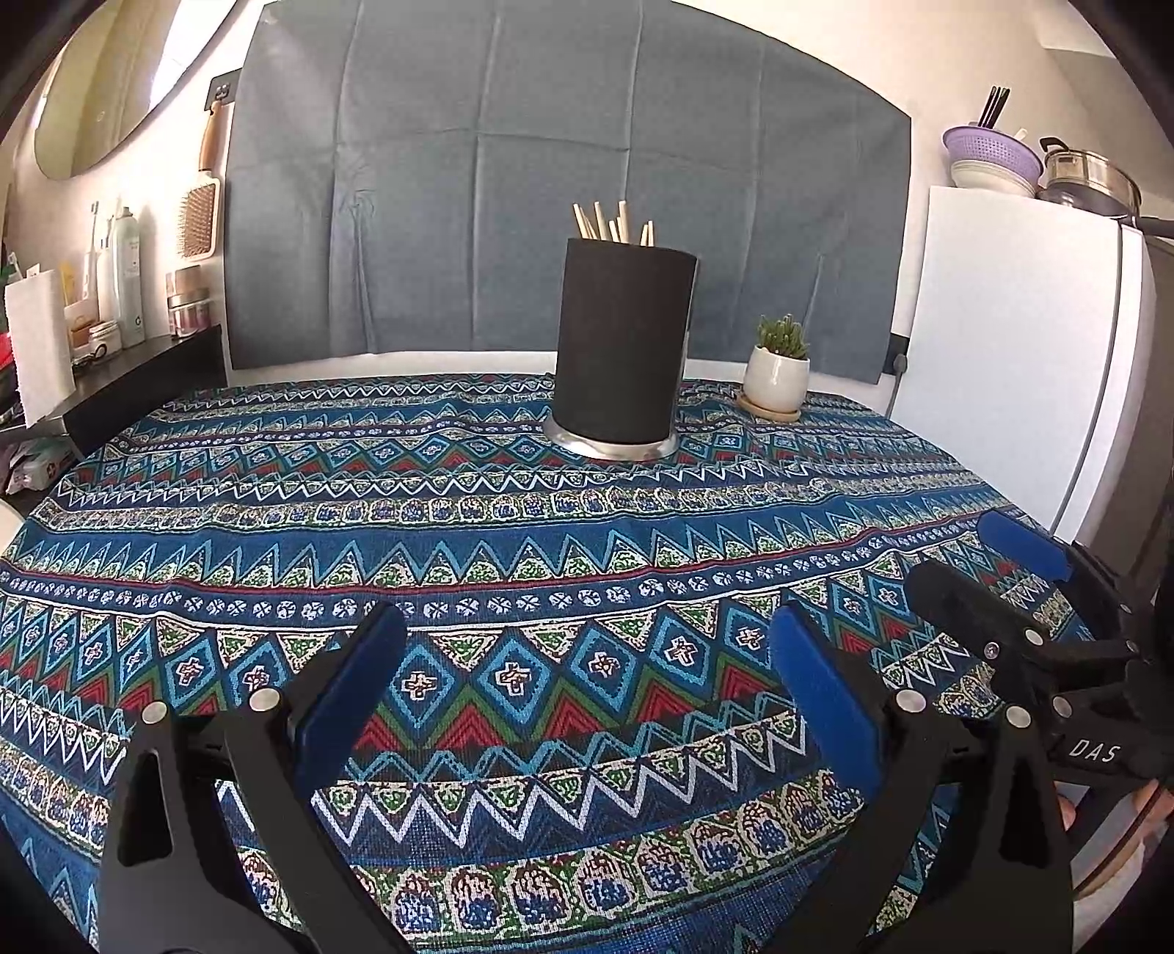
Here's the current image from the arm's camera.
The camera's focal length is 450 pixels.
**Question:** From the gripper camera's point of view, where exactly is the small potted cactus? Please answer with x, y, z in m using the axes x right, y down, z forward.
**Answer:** (0.218, -0.121, 0.475)

